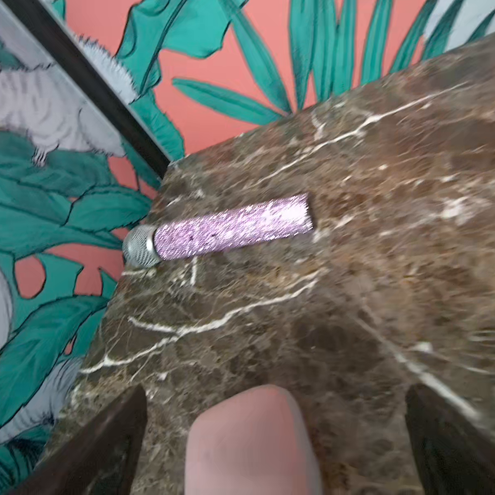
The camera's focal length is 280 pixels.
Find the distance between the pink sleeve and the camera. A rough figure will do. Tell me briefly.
Around 0.15 metres.

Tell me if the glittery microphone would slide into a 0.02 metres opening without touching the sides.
no

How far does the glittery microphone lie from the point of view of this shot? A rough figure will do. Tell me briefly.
0.29 metres, roughly.

